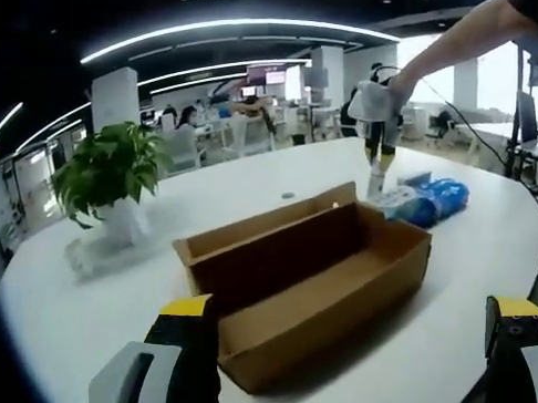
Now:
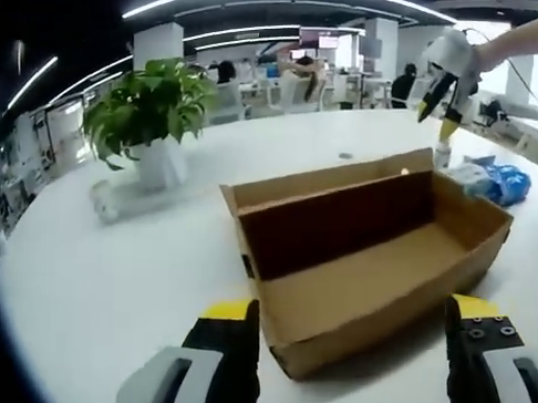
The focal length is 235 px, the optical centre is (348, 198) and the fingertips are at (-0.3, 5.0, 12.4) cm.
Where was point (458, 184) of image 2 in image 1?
[380, 211]
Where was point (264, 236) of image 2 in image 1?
[213, 281]
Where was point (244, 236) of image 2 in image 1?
[195, 283]
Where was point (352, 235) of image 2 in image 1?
[289, 270]
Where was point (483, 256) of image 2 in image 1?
[406, 271]
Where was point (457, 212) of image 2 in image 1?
[382, 235]
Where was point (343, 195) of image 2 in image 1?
[280, 235]
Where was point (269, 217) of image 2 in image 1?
[216, 264]
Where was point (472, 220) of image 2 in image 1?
[393, 242]
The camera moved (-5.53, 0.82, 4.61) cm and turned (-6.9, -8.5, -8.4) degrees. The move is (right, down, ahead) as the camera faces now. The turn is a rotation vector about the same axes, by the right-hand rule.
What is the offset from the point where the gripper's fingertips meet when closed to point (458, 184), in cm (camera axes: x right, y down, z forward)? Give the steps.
In image 1: (380, 211)
Lens distortion: too large to triangulate
Depth by eye: about 30.9 cm
Right of the camera: about 15.8 cm
Down from the camera: about -2.0 cm
Offset = (right, down, depth) - fingertips = (15.8, -2.0, 30.9) - (-0.3, 5.0, 12.4) = (16.1, -7.0, 18.5) cm
Between the fingers? no
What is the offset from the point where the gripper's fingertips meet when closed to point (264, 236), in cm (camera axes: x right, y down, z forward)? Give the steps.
In image 1: (213, 281)
Lens distortion: too large to triangulate
Depth by eye: about 24.8 cm
Right of the camera: about -9.5 cm
Down from the camera: about 4.3 cm
Offset = (right, down, depth) - fingertips = (-9.5, 4.3, 24.8) - (-0.3, 5.0, 12.4) = (-9.2, -0.7, 12.4) cm
Between the fingers? no
